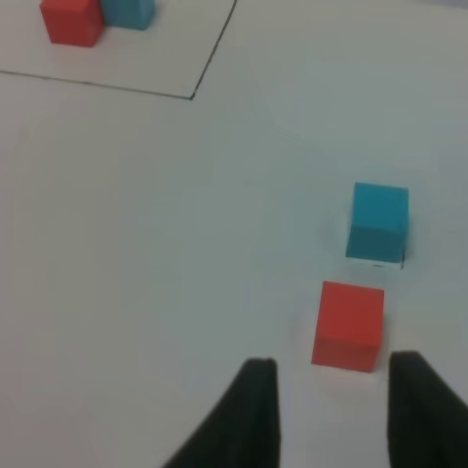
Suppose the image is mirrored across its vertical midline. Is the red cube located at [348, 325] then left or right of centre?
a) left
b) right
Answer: a
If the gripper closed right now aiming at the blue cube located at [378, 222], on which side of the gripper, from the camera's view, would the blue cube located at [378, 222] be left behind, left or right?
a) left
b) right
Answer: b
